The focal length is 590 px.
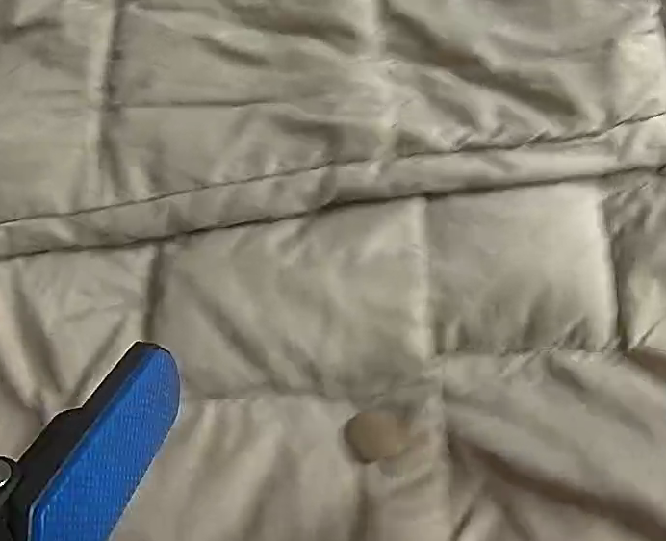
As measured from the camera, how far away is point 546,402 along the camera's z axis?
0.507 ft

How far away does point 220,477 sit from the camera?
0.526 feet

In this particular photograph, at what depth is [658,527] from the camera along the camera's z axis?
13.6 cm

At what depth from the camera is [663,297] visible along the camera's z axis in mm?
155

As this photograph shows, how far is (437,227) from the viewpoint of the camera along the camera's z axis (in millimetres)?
171

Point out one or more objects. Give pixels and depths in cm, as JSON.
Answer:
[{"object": "snap button", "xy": [377, 435], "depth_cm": 16.1}, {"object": "beige quilted puffer jacket", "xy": [398, 117], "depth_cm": 16.8}]

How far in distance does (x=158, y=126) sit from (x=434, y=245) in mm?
93

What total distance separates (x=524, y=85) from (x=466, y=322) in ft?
0.240

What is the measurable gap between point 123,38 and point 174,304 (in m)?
0.089

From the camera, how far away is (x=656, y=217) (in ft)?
0.526

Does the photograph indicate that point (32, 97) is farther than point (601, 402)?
Yes

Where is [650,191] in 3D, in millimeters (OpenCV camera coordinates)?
(98, -22, 162)

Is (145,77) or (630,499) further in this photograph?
(145,77)

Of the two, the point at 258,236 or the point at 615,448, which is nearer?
the point at 615,448

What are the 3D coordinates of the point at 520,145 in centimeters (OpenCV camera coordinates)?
(5.6, -3.7, 16.8)

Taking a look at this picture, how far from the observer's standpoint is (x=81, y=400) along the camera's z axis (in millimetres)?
180

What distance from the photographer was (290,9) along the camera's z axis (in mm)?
174

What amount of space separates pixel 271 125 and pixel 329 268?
1.77 inches
